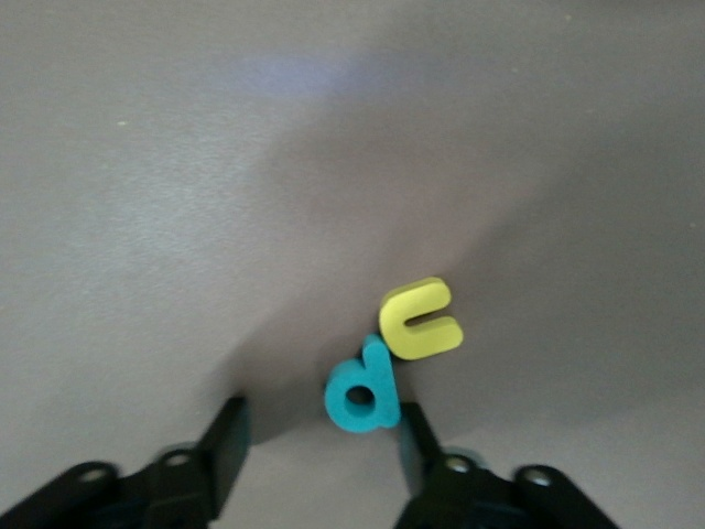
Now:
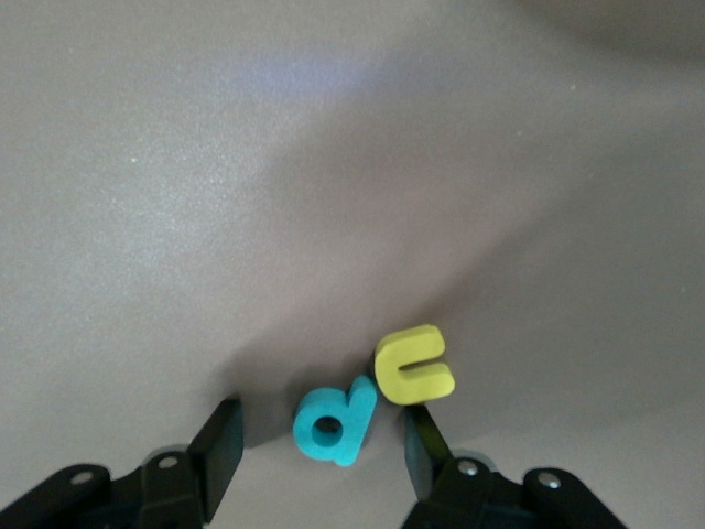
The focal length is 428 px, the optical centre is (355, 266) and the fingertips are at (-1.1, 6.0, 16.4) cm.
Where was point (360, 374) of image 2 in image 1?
[366, 333]
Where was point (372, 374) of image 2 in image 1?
[379, 330]
